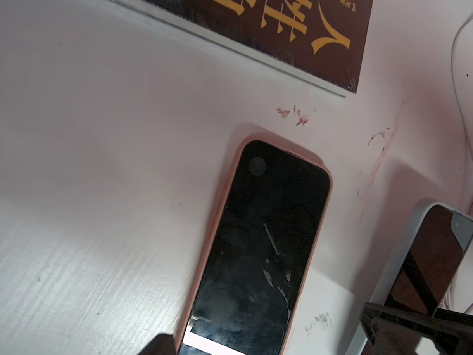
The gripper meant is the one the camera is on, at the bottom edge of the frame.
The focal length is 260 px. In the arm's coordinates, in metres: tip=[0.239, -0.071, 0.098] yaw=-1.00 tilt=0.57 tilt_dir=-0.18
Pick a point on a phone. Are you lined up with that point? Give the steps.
Phone: at (253, 267)
Spot straight below the gripper: (224, 270)
Offset right in the image: about 0.020 m
Offset up in the image: about -0.001 m
Image right, in the arm's axes = (cos(yaw), sin(yaw)) = (cos(-1.00), sin(-1.00)) = (0.540, -0.841)
Image up, in the arm's axes = (-sin(yaw), cos(yaw)) = (0.841, 0.540)
Move = offset right * image right + offset up * image up = 0.020 * (0.540, -0.841) + (-0.001) * (0.841, 0.540) = (0.010, -0.017) m
New position = tip + move = (0.239, -0.071) + (0.010, -0.017) = (0.249, -0.088) m
Distance to move = sqrt(0.010^2 + (-0.017)^2) = 0.01972 m
Lined up (within 0.02 m)? 0.01972 < 0.02, so yes
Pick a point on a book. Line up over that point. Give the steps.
Book: at (289, 16)
Spot straight below the gripper: (224, 270)
Offset right in the image: about 0.042 m
Offset up in the image: about 0.155 m
Image right, in the arm's axes = (cos(yaw), sin(yaw)) = (cos(-1.00), sin(-1.00)) = (0.540, -0.841)
Image up, in the arm's axes = (-sin(yaw), cos(yaw)) = (0.841, 0.540)
Move = offset right * image right + offset up * image up = 0.042 * (0.540, -0.841) + 0.155 * (0.841, 0.540) = (0.153, 0.048) m
New position = tip + move = (0.239, -0.071) + (0.153, 0.048) = (0.392, -0.023) m
Distance to move = sqrt(0.153^2 + 0.048^2) = 0.160 m
Lined up before the move (within 0.02 m)? 0.160 >= 0.02, so no
